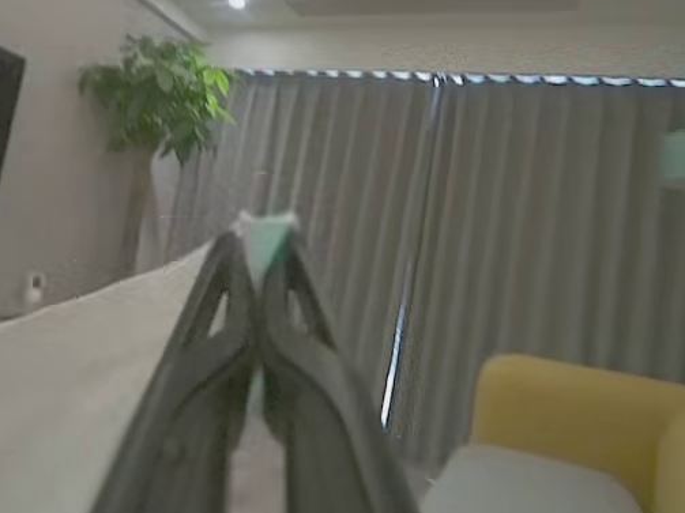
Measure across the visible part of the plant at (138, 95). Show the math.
Physical size ~ 77.2 cm
Edge pixels: (81, 88), (226, 107)
Apparent size = sqrt((226 - 81)**2 + (107 - 88)**2) = 146 px
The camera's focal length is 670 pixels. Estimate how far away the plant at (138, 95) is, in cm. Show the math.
Depth = focal length * physical size / apparent size = 670 * 77.2 / 146 = 354.3 cm
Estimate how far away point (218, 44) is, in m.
4.43
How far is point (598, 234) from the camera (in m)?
3.29
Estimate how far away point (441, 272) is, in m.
3.57
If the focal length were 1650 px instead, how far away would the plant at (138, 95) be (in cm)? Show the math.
Depth = focal length * physical size / apparent size = 1650 * 77.2 / 146 = 872.5 cm
